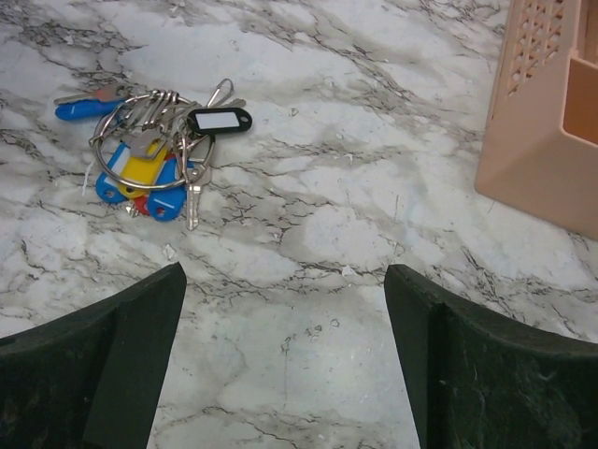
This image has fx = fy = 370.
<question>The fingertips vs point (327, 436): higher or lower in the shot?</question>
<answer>higher</answer>
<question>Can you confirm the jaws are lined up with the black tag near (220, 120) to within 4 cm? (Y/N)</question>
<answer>N</answer>
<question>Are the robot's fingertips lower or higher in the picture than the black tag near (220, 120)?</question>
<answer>lower</answer>
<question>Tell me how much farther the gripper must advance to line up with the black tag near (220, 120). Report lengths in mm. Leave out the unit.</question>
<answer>152</answer>
